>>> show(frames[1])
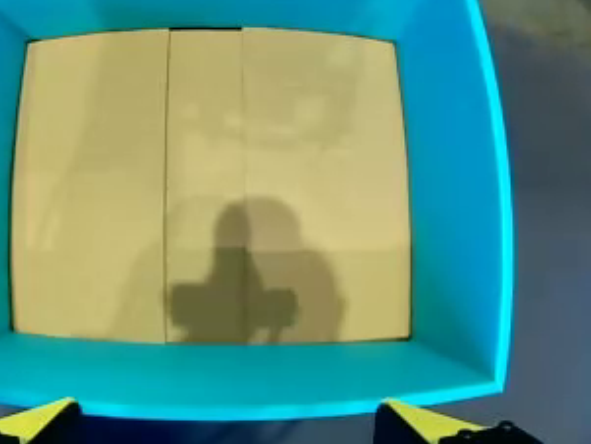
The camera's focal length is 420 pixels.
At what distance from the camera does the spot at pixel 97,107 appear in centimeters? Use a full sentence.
The range from the camera to the spot at pixel 97,107 is 32.2 cm.
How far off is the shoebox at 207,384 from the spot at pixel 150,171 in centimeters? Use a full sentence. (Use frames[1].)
The distance separating the spot at pixel 150,171 and the shoebox at 207,384 is roughly 18.2 cm.
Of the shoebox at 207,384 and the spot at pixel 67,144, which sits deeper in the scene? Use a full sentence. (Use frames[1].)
Of the shoebox at 207,384 and the spot at pixel 67,144, the more remote from the camera is the spot at pixel 67,144.
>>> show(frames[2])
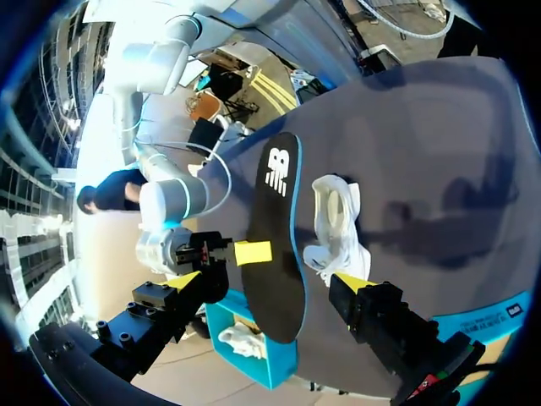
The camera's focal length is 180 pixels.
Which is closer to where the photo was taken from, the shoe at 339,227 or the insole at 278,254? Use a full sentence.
Between the insole at 278,254 and the shoe at 339,227, the nearer to the camera turns out to be the insole.
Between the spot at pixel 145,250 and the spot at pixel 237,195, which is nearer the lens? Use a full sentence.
Comparing how far the spot at pixel 237,195 and the spot at pixel 145,250 are from the camera, the nearer is the spot at pixel 145,250.
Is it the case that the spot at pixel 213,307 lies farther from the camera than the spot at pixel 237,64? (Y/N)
N.
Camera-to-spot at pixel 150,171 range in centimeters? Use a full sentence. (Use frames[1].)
The camera is separated from the spot at pixel 150,171 by 32.6 cm.
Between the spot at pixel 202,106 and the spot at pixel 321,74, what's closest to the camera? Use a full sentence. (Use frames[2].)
Depth-wise, of the spot at pixel 202,106 and the spot at pixel 321,74, the nearer is the spot at pixel 321,74.
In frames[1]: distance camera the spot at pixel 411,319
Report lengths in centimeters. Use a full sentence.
The spot at pixel 411,319 appears at a camera distance of 35.7 cm.
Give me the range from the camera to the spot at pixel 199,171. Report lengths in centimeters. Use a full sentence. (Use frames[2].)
The range from the camera to the spot at pixel 199,171 is 102.8 cm.
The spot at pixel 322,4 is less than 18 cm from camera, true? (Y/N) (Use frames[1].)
N.
